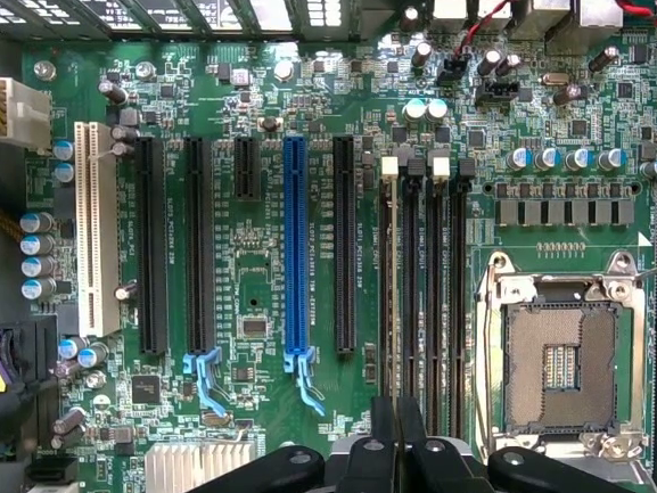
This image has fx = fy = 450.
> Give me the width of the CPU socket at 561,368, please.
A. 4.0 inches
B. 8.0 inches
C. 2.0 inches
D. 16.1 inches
C
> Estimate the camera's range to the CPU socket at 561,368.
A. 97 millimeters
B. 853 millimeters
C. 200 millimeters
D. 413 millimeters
C
